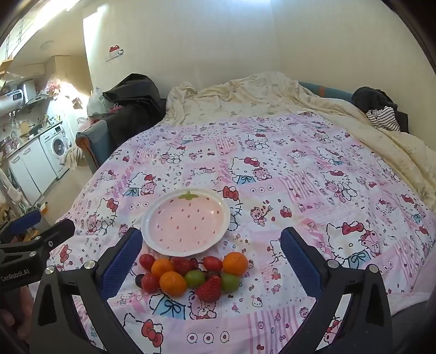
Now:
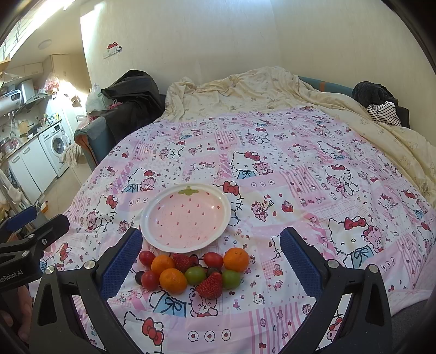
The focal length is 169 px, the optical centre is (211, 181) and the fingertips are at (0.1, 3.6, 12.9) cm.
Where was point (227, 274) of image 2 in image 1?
[226, 278]
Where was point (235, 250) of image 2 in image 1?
[233, 255]
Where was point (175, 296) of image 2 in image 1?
[175, 299]
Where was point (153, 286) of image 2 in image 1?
[152, 289]
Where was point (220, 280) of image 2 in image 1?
[218, 284]
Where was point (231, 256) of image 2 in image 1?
[230, 260]
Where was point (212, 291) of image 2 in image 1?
[211, 294]
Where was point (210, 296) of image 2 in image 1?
[209, 299]
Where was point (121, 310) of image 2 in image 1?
[121, 312]
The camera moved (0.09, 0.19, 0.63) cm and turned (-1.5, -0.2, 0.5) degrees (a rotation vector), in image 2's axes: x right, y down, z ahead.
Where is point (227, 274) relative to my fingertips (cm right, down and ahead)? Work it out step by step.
Same point in image 1: (226, 278)
Lens distortion: too large to triangulate
Depth by eye ~ 22.6 cm
Right of the camera ~ 2.4 cm
Down from the camera ~ 14.2 cm
Offset = (right, down, depth) - fingertips = (2.4, 14.2, 22.6) - (0.1, 3.6, 12.9) = (2.3, 10.6, 9.7) cm
Would closing now pinch that exact spot? no
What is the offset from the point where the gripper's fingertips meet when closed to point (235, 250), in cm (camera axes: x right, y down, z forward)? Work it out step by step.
Same point in image 1: (233, 255)
Lens distortion: small
With the camera's turn undone = (233, 255) rotated by (1.5, 0.2, -0.5) degrees = (234, 250)
Disparity in x = 234 - 235 = -1 px, too small to triangulate
Depth by eye ~ 25.7 cm
Right of the camera ~ 3.9 cm
Down from the camera ~ 11.5 cm
Offset = (right, down, depth) - fingertips = (3.9, 11.5, 25.7) - (0.1, 3.6, 12.9) = (3.8, 7.9, 12.8) cm
Would closing now pinch that exact spot? no
